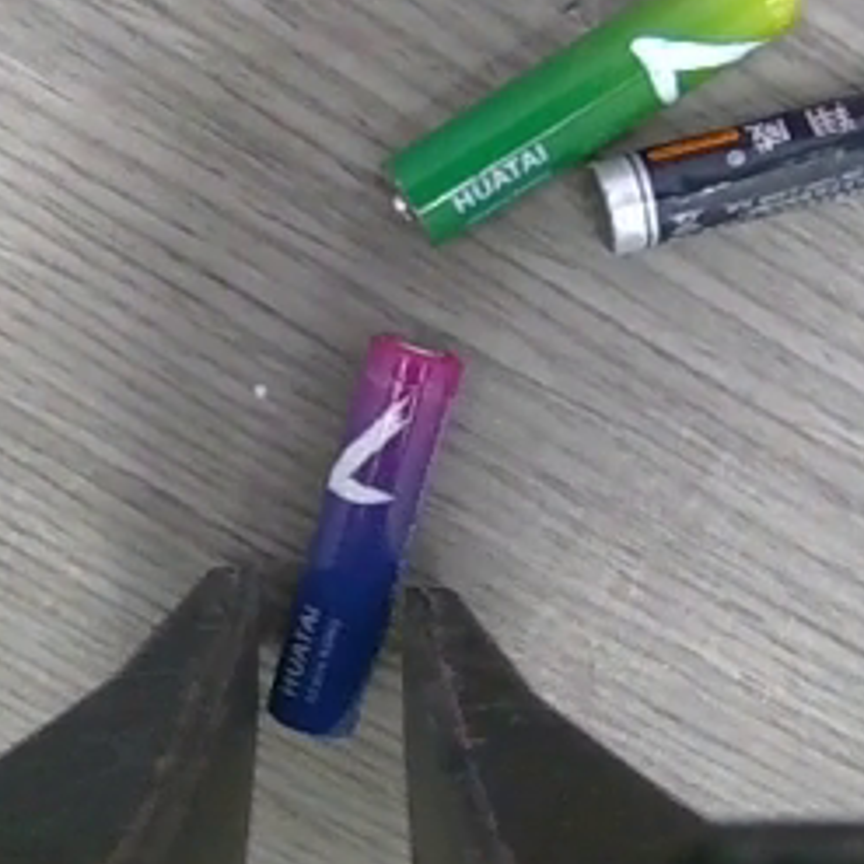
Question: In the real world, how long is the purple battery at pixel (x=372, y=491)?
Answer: At full length, the purple battery at pixel (x=372, y=491) measures close to 43 millimetres.

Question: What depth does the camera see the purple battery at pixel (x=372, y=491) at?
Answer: From the lens, the purple battery at pixel (x=372, y=491) is about 140 millimetres away.

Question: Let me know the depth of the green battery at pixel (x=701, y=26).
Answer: Judging by eye, the green battery at pixel (x=701, y=26) is 130 millimetres from the camera.

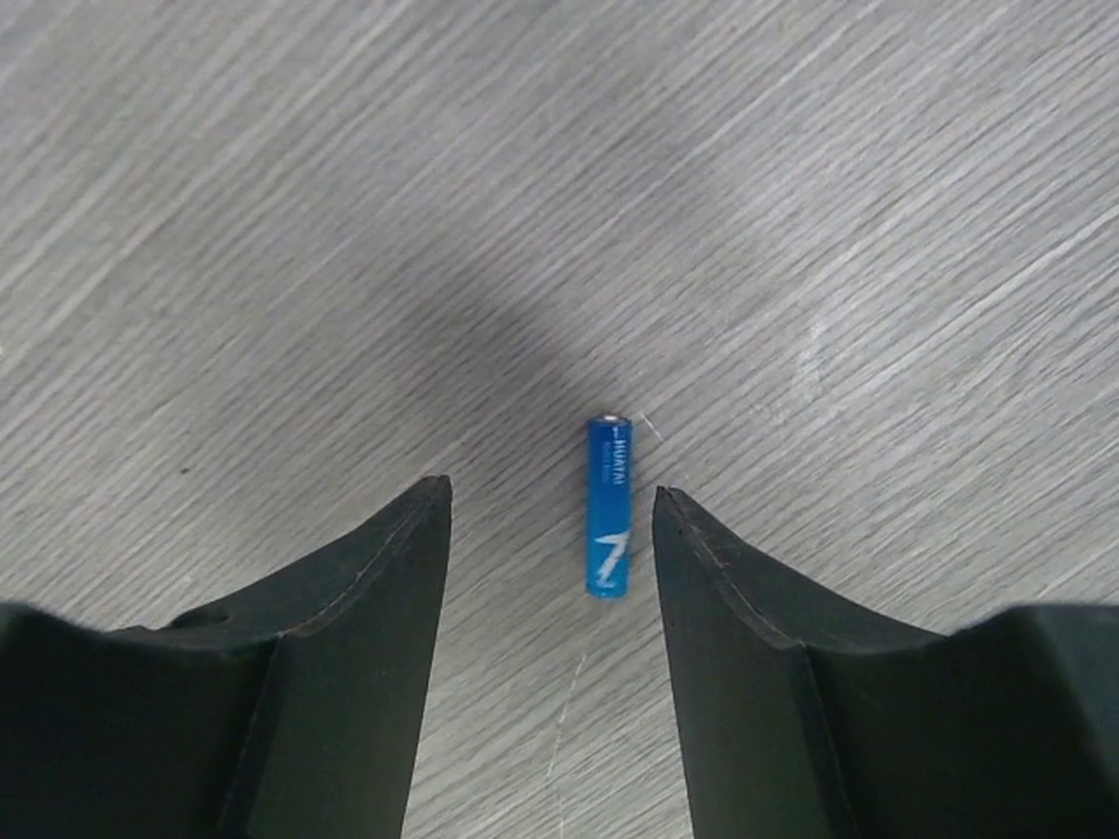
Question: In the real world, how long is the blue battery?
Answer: At full length, the blue battery measures close to 44 millimetres.

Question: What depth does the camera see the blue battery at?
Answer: From the lens, the blue battery is about 159 millimetres away.

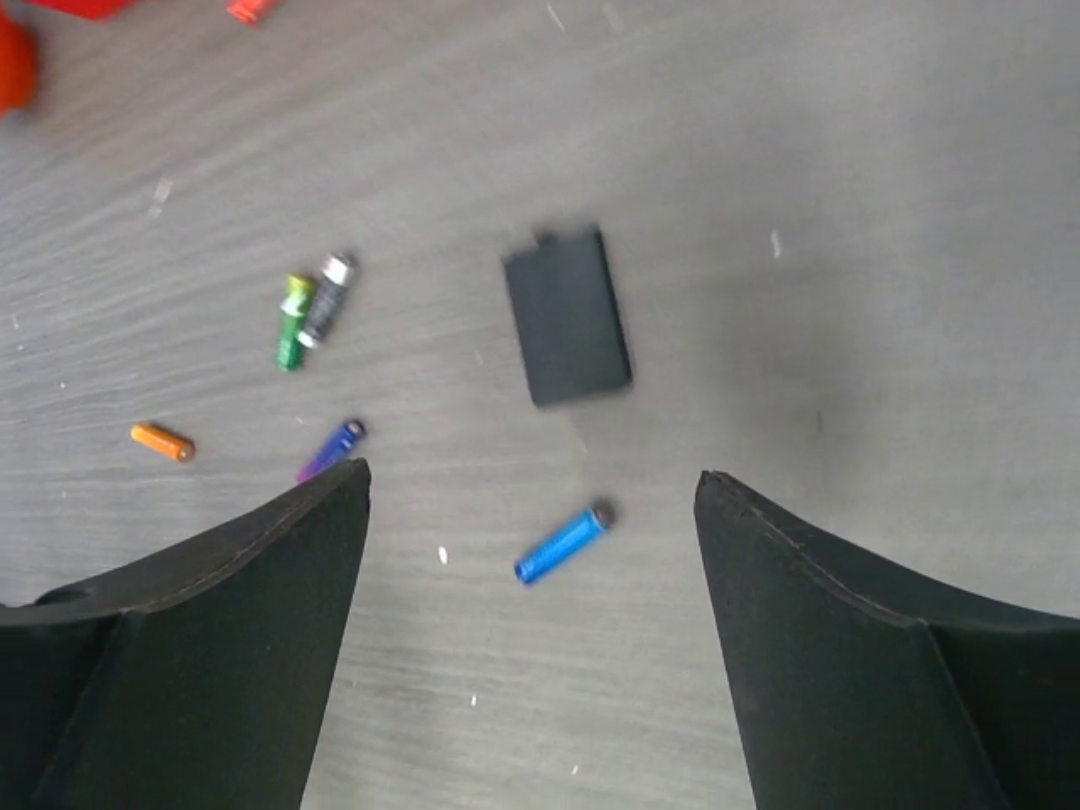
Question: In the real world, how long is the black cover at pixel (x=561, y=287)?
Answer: At full length, the black cover at pixel (x=561, y=287) measures close to 56 millimetres.

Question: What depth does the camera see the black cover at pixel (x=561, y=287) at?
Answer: From the lens, the black cover at pixel (x=561, y=287) is about 227 millimetres away.

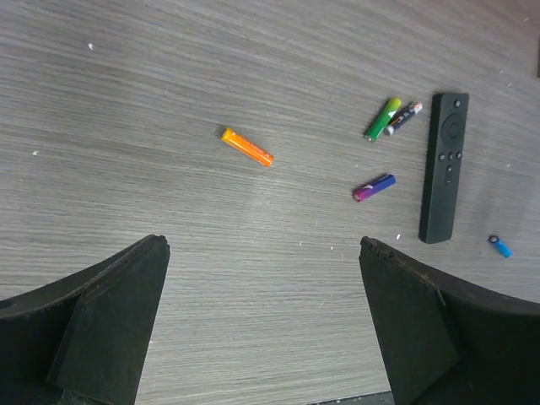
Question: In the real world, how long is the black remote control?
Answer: At full length, the black remote control measures close to 148 millimetres.

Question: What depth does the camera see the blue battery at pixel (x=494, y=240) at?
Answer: From the lens, the blue battery at pixel (x=494, y=240) is about 397 millimetres away.

